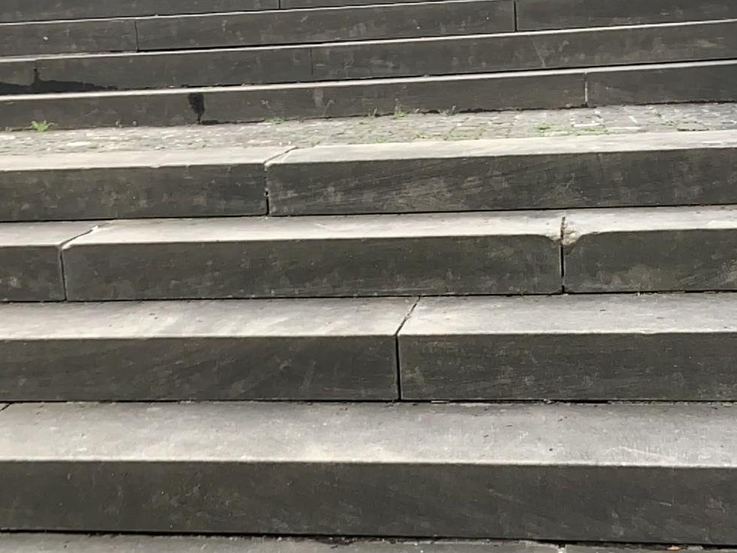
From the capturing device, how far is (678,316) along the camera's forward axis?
8.28 feet

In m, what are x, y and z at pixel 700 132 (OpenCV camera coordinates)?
(0.85, -0.37, 3.04)

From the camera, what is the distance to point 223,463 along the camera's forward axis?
219 cm

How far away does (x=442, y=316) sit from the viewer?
2.64 metres

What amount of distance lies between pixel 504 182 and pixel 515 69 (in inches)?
60.7

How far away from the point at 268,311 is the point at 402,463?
0.73 metres

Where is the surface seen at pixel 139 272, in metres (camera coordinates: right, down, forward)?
(-0.57, -0.01, 2.98)

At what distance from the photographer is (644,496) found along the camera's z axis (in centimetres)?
204

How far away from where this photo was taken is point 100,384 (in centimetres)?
255

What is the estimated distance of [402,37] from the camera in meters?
4.81

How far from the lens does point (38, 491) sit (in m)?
2.27

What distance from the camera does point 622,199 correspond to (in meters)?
2.86

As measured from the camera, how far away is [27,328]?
9.16 ft

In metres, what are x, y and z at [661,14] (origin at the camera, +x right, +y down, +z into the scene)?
(1.16, -1.04, 4.67)
